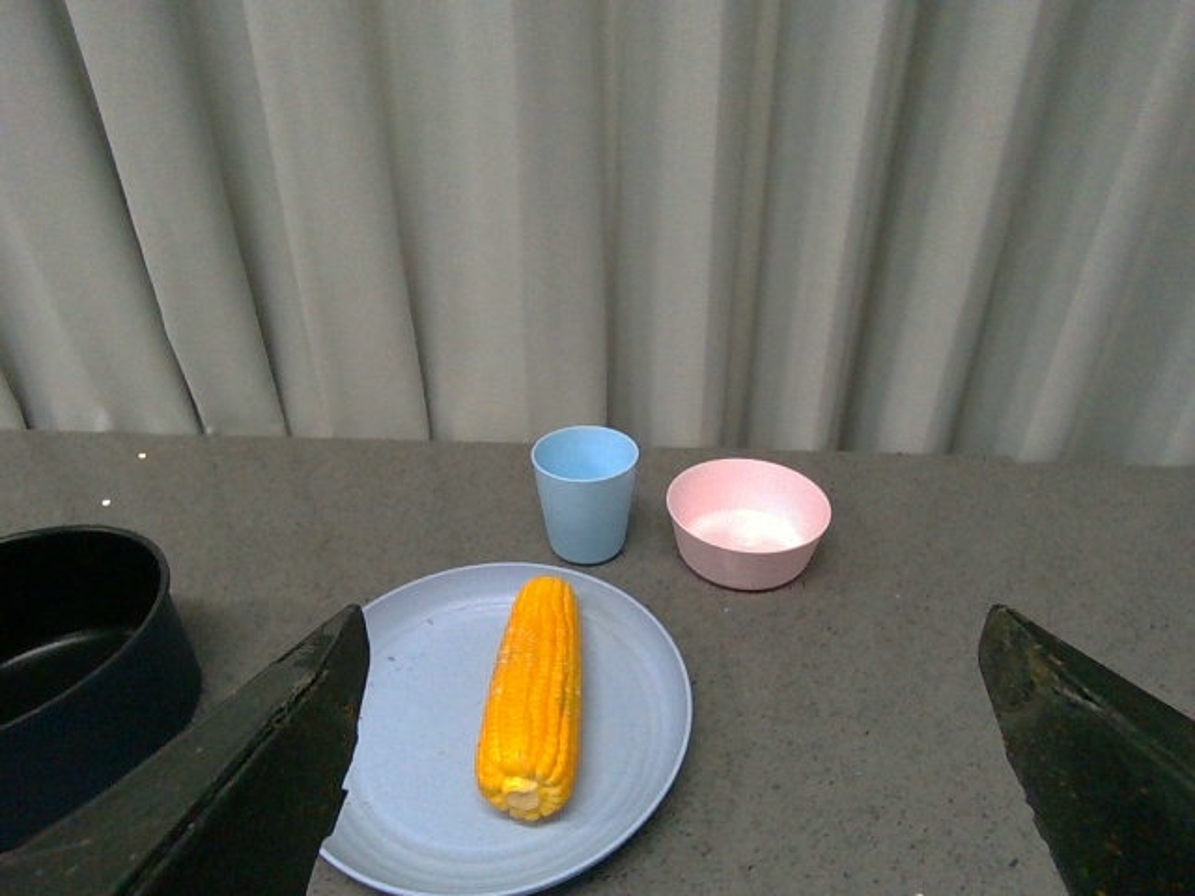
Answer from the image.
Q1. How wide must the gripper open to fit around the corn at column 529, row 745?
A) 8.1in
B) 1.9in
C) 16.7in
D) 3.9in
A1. B) 1.9in

